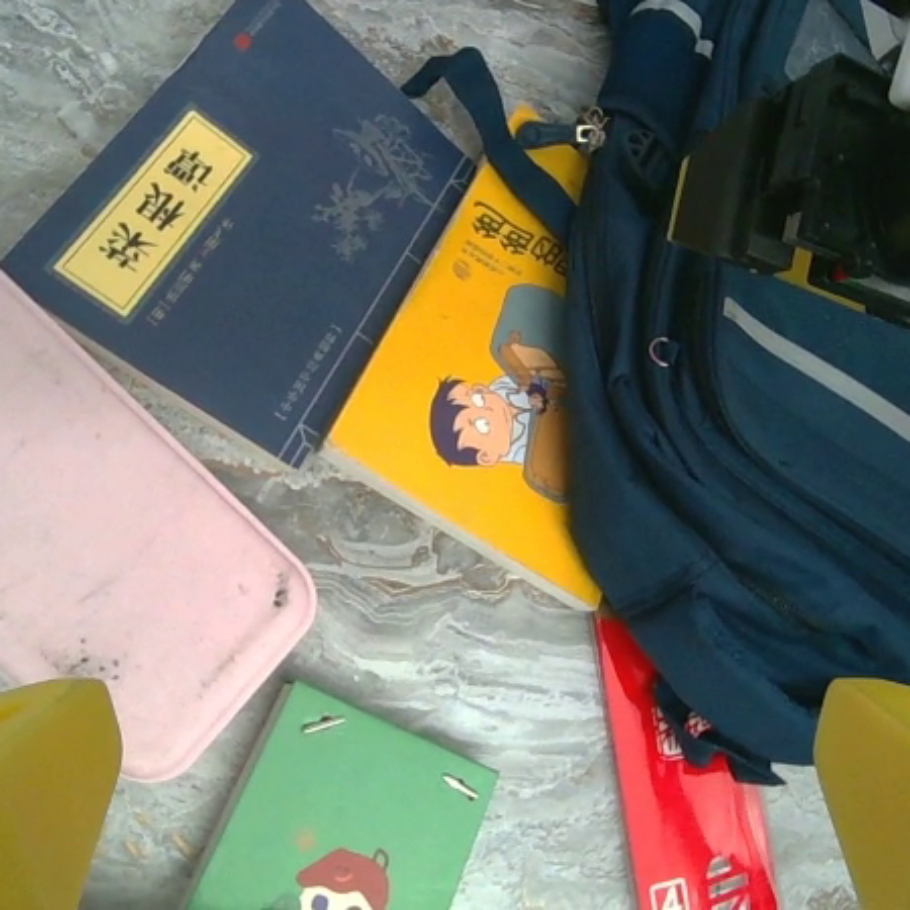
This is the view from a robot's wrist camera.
1. Toward which side of the frame must the navy book at column 239, row 247 be moved to get to the yellow book at column 451, row 423? Say left or right.
right
2. In the image, does the yellow book at column 451, row 423 appear up or down from the navy book at column 239, row 247?
down
3. The navy book at column 239, row 247 wider than 8 cm?
Yes.
